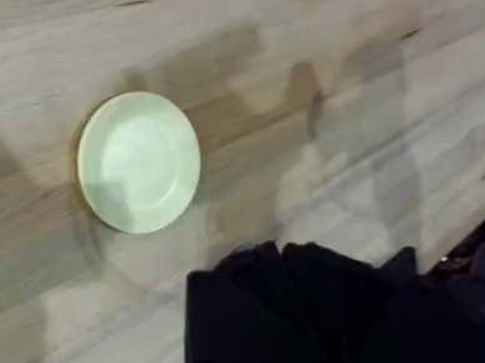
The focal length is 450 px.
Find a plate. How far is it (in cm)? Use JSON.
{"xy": [139, 162], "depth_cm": 37.4}
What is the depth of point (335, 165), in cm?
52.7
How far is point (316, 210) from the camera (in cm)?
51.7
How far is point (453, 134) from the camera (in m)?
0.682
